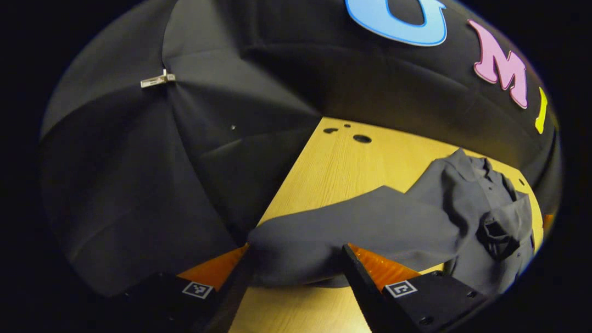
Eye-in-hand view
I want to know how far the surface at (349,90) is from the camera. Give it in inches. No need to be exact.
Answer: 19
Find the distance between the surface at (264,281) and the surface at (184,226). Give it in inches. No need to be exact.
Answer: 17
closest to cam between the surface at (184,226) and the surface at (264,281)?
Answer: surface at (264,281)
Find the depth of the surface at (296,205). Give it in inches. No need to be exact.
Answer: 10
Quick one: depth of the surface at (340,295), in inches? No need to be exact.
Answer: 5
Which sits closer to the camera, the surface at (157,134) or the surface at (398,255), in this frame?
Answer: surface at (398,255)
